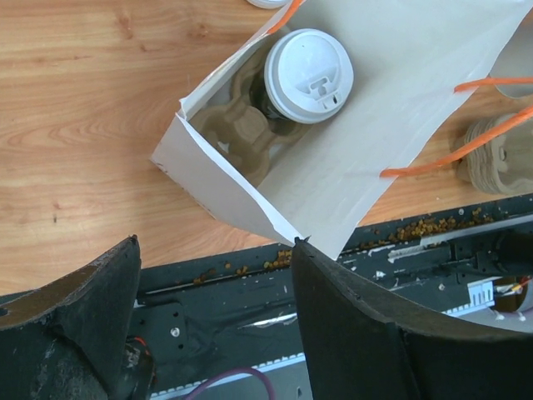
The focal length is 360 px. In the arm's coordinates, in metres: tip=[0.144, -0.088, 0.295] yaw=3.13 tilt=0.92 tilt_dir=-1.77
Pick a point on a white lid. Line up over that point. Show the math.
White lid: pixel (309, 75)
Where the gripper would land: (160, 218)
Gap right in the picture ≈ 0.128 m
Gap up in the picture ≈ 0.139 m
Picture right, in the arm's axes = (cos(yaw), sin(yaw)) = (cos(3.13), sin(3.13)) = (-1.000, 0.012)
Picture up, in the arm's axes = (-sin(yaw), cos(yaw)) = (-0.012, -1.000)
Move = gap right × picture right + gap up × picture up = 0.128 × (-1.000, 0.012) + 0.139 × (-0.012, -1.000) = (-0.130, -0.137) m
Goal = tip + move = (0.144, -0.088) + (-0.130, -0.137) = (0.014, -0.225) m
Distance to move = √((-0.130)² + (-0.137)²) = 0.189 m
Lined up before the move (within 0.02 m)? 0.189 ≥ 0.02, so no
